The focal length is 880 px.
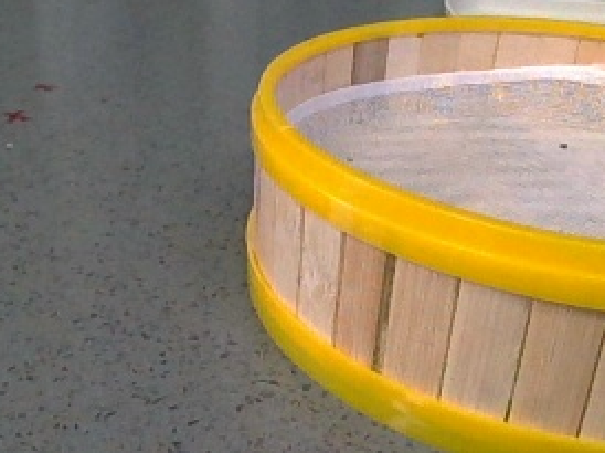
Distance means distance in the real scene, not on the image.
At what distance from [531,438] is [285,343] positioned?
0.079 m

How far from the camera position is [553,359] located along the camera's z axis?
8.20 inches

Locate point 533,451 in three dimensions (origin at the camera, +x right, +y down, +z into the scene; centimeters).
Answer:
(5.8, 5.6, 21.7)

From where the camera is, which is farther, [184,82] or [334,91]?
[184,82]

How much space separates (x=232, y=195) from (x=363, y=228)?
0.516 ft

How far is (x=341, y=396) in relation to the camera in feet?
0.805

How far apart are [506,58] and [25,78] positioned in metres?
0.268

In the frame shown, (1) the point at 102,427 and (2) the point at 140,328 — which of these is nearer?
(1) the point at 102,427

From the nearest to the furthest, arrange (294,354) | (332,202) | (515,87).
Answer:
(332,202), (294,354), (515,87)

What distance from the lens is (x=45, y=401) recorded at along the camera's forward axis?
240 mm

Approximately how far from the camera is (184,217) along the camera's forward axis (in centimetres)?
35.2

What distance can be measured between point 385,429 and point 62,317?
4.40 inches

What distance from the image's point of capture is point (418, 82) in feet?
1.249

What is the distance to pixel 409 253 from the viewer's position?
214 millimetres

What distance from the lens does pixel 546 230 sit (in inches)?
7.94

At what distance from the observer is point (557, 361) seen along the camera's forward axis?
0.208m

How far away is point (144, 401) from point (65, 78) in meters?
0.307

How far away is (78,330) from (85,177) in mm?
123

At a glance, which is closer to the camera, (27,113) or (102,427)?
(102,427)

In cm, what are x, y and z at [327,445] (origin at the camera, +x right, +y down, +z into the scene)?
(0.7, 5.8, 23.0)

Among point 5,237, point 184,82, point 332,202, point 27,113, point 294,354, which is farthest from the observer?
point 184,82

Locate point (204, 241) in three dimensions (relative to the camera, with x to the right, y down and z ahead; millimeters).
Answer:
(-37, 6, 333)

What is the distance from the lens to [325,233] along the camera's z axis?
233 mm
